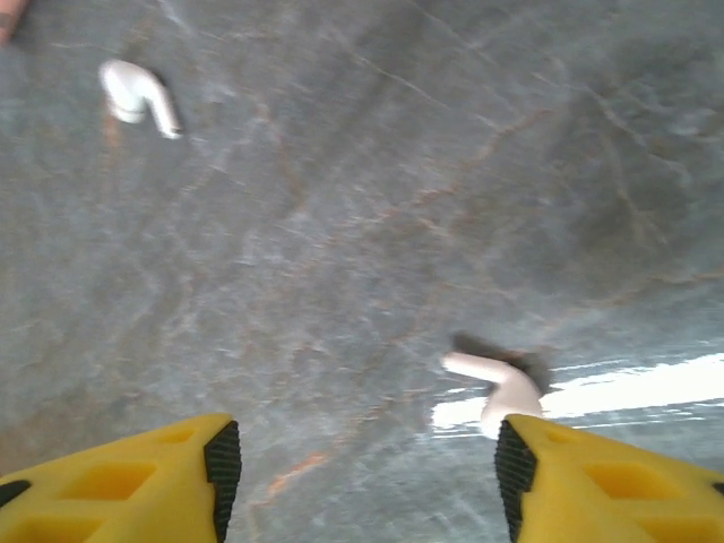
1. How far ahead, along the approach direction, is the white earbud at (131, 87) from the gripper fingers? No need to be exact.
The remaining forward travel before the fingers are even with the white earbud at (131, 87) is 10 cm.
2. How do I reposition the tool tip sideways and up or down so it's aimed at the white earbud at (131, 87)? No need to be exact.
Lining the jaws up with the white earbud at (131, 87) requires a translation of 9 cm left and 6 cm up.
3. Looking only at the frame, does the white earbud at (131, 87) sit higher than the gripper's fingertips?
Yes.
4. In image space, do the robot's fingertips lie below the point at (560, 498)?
No.
